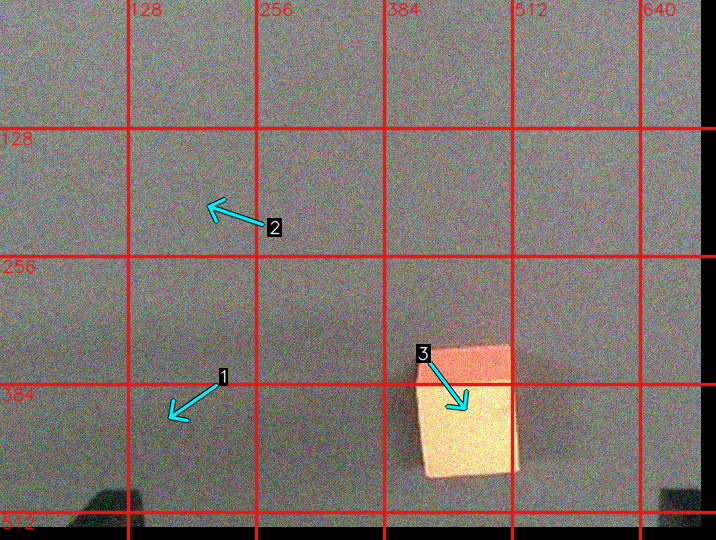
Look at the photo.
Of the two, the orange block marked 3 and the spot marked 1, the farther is the spot marked 1.
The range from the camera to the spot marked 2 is 24 inches.
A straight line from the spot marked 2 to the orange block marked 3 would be 8 inches long.
